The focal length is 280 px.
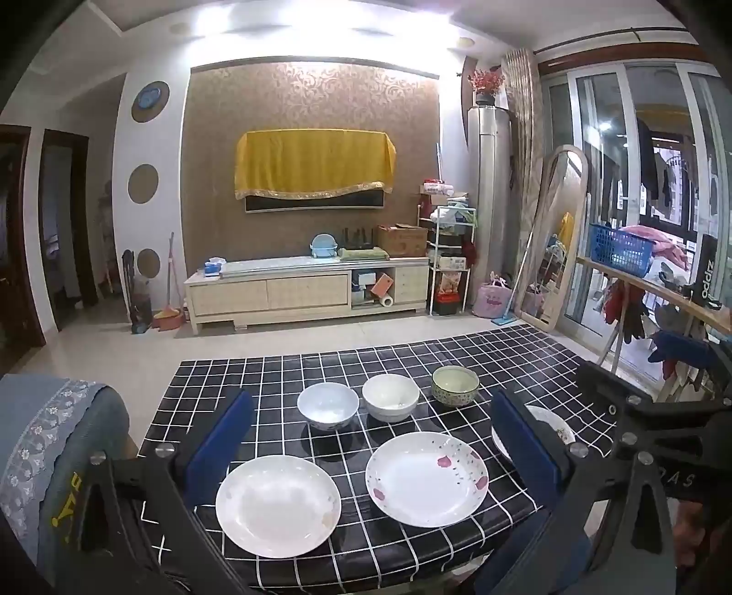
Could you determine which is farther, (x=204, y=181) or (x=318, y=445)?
(x=204, y=181)

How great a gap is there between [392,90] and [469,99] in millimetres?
715

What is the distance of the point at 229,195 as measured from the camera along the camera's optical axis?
1.767m

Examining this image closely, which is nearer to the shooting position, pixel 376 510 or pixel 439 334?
pixel 376 510

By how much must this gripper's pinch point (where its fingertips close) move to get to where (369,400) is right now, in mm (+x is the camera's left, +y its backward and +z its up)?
(1, -397, -144)

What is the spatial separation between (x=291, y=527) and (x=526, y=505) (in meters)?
0.356

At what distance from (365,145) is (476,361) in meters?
1.815

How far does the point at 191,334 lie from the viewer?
1.699 metres

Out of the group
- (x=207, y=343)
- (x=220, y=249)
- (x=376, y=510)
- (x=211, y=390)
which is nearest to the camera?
(x=376, y=510)

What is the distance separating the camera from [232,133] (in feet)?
5.263

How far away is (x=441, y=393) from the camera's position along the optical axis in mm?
538

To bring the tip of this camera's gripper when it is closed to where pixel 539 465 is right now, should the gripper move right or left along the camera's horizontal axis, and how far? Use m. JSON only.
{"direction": "right", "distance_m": 0.056}

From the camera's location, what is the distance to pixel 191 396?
1.762ft

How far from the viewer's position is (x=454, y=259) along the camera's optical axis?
6.604 feet

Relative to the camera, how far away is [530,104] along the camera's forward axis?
1530 millimetres

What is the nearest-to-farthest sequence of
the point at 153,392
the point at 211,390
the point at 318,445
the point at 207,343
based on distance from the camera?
the point at 318,445 < the point at 211,390 < the point at 153,392 < the point at 207,343

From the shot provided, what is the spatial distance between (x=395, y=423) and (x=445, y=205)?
184.1 cm

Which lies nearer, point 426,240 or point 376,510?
point 376,510

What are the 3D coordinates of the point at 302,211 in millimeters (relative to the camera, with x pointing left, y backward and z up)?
(509, -1969, 720)

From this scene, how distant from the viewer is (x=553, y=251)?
95.04 inches

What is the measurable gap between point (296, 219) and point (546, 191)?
6.800ft

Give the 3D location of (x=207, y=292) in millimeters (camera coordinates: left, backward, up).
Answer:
(1080, -1639, 106)

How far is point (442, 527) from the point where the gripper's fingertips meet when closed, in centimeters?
33.7

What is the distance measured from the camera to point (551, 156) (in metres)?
1.754

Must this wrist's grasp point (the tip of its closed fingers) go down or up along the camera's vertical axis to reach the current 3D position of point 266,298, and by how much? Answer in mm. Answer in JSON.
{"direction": "up", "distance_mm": 99}

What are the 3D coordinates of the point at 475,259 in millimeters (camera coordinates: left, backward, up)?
(-824, -2085, 382)

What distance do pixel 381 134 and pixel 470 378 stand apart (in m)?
1.979
